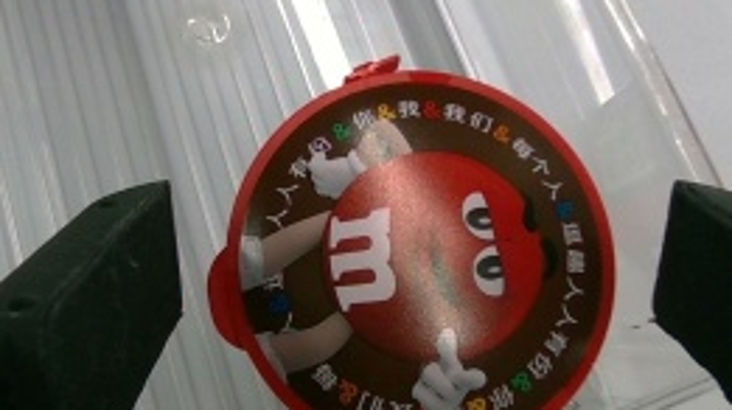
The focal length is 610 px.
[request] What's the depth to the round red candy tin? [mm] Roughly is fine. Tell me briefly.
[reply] Looks like 95 millimeters.
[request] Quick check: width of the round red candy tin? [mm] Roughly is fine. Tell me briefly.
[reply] Around 63 millimeters across.
